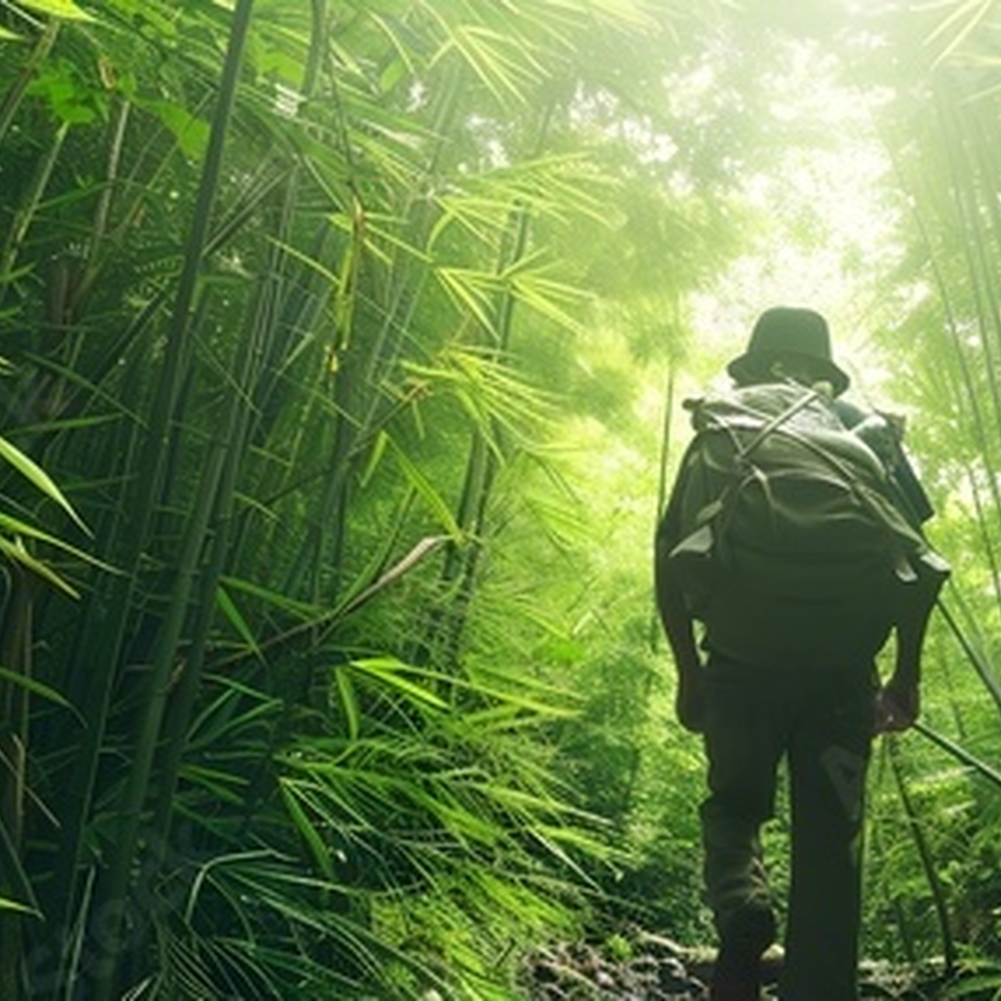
(1) Camera distance of the backpack at 799,526? A rough figure will do.
Solution: 14 feet
(2) Camera-to-pixel 859,589 range? A rough figure will do.
Solution: 15 feet
